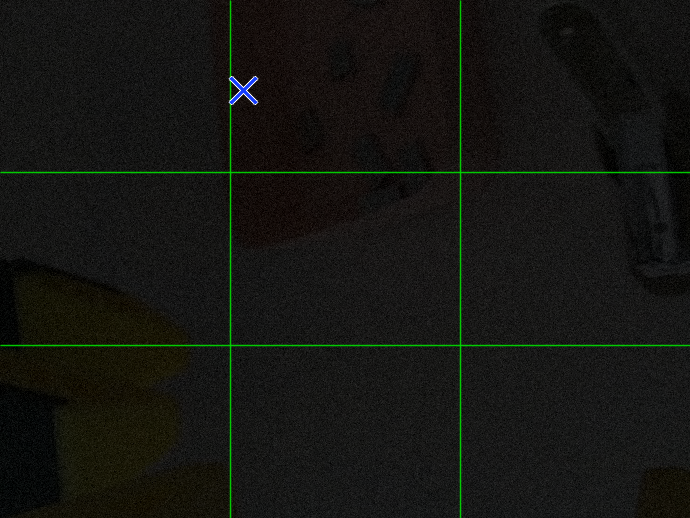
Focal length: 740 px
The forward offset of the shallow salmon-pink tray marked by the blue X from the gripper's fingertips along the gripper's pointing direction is 286 millimetres.
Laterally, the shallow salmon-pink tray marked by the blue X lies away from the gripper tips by 94 millimetres left.
